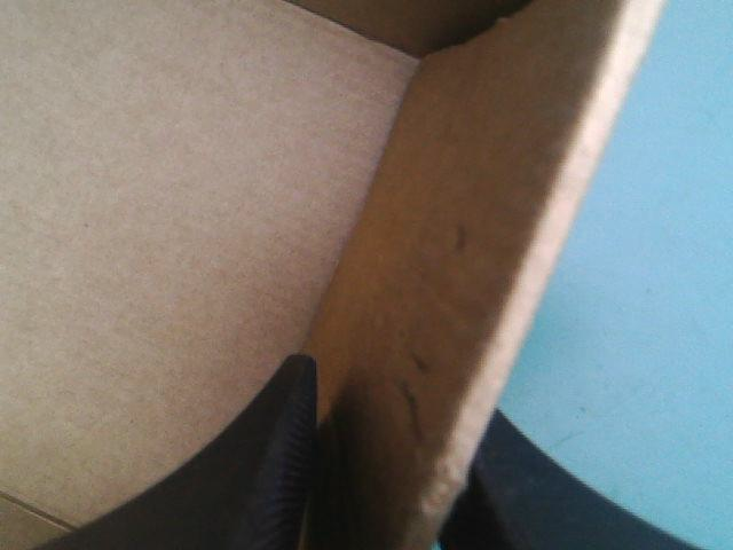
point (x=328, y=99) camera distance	0.16 meters
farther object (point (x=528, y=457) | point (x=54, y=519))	point (x=54, y=519)
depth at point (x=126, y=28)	0.16 meters
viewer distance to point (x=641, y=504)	0.17 meters
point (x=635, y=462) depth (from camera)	0.17 meters
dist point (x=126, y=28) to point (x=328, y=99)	0.06 meters
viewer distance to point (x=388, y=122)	0.16 meters
